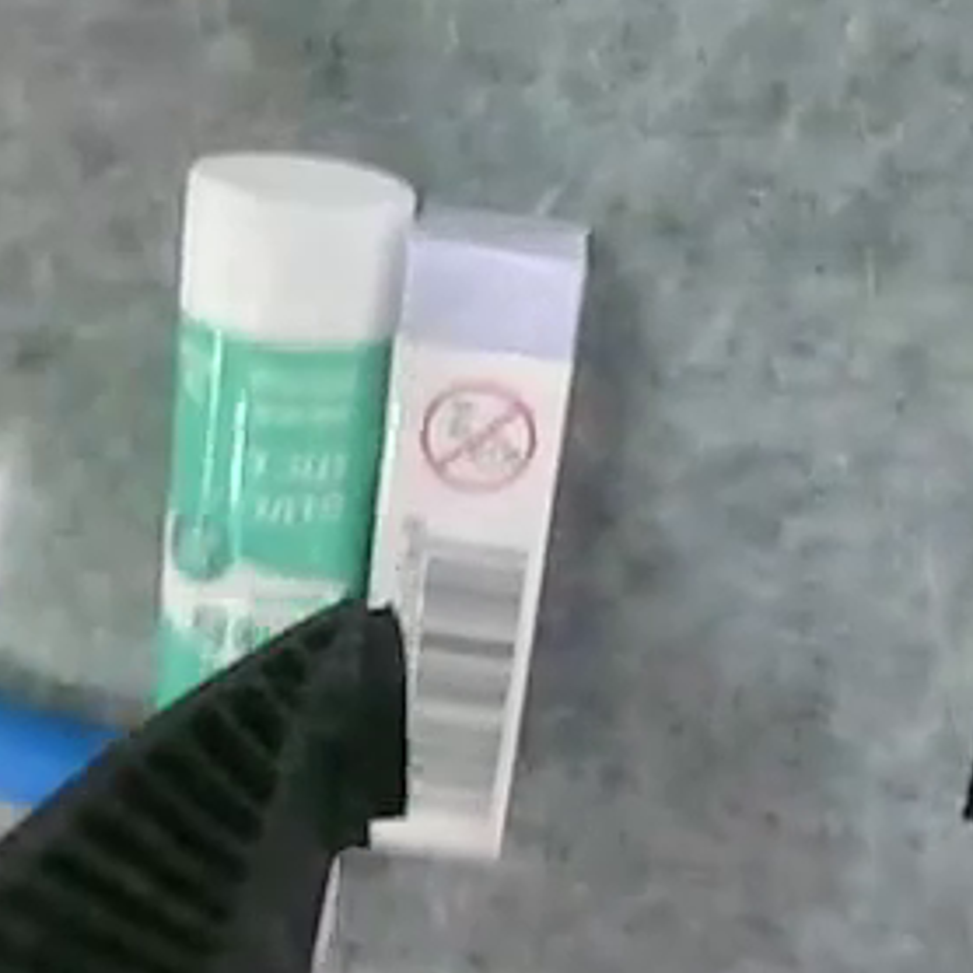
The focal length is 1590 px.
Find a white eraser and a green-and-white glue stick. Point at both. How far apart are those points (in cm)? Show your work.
White eraser: at (491, 281), depth ≈ 13.5 cm
Green-and-white glue stick: at (292, 246), depth ≈ 13.3 cm
Gap across the image ≈ 1.7 cm
Depth gap = 13.5 − 13.3 = 0.2 cm
Straight-line distance = √(gap across the image² + depth gap²) = √(1.7² + 0.2²) = 1.7 cm
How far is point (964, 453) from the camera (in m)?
0.147
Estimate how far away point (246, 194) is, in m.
0.135
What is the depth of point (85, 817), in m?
0.103
